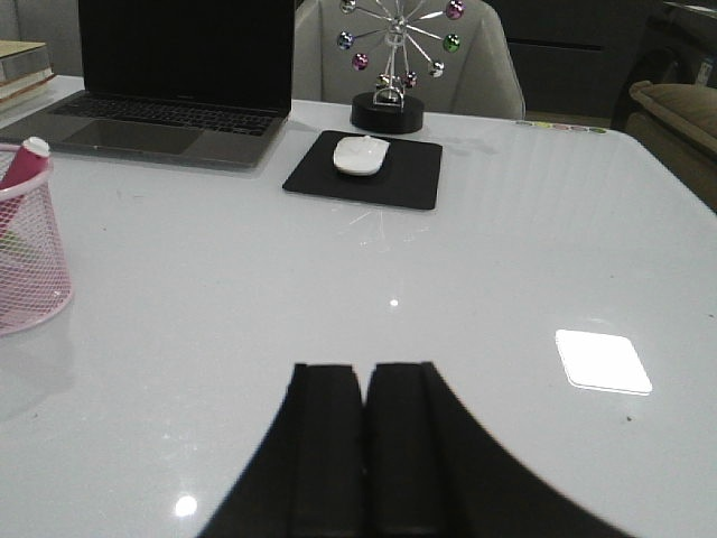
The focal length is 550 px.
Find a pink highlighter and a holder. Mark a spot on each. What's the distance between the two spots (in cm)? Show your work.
Pink highlighter: pixel (26, 164), depth ≈ 33.7 cm
Holder: pixel (33, 260), depth ≈ 35.6 cm
Offset across the image ≈ 5.9 cm
Depth offset = 35.6 - 33.7 = 1.9 cm
Distance = √(offset across the image² + depth offset²) = √(5.9² + 1.9²) = 6.2 cm
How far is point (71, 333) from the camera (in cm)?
36.8
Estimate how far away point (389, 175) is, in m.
0.63
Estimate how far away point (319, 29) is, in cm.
99.1
